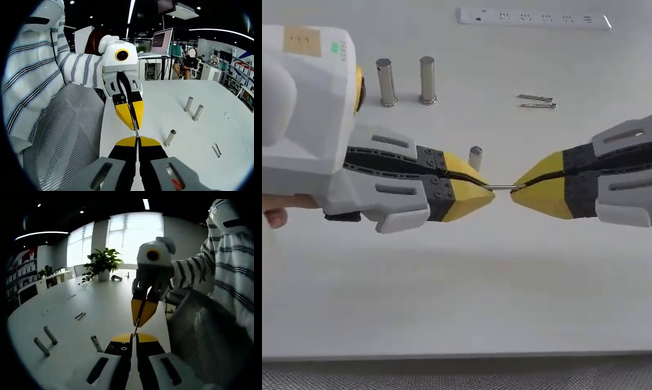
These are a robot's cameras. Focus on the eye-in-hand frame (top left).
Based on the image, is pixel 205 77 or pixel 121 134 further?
pixel 205 77

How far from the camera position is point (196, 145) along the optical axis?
15.8cm

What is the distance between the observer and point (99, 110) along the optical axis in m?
0.339

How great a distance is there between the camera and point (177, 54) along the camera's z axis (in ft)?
4.713

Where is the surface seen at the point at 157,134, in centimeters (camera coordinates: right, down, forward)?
(8.8, 11.6, 22.6)

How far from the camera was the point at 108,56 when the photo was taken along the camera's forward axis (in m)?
0.152

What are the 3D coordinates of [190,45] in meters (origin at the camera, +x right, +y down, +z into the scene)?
(3.925, -3.285, 3.688)

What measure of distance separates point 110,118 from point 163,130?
0.610ft

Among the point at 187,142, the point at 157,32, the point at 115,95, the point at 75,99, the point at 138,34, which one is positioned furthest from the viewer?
the point at 138,34

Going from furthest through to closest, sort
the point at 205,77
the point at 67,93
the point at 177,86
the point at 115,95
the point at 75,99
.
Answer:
the point at 205,77 > the point at 177,86 > the point at 75,99 > the point at 67,93 > the point at 115,95

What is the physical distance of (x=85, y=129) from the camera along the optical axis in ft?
0.770

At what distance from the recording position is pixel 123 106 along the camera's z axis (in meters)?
0.141

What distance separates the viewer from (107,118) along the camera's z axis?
303mm

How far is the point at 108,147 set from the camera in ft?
0.662

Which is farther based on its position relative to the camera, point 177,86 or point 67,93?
point 177,86

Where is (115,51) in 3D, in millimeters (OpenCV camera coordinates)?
(-23, -83, 145)

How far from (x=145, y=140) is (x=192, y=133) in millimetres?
226

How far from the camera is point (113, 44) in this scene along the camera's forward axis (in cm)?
14.0

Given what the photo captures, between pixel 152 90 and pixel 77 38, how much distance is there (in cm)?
357.0

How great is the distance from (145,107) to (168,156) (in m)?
0.214

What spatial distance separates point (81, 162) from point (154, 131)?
23.1 cm

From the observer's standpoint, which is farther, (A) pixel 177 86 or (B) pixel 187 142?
(A) pixel 177 86

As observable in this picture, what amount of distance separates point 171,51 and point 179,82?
1402 millimetres
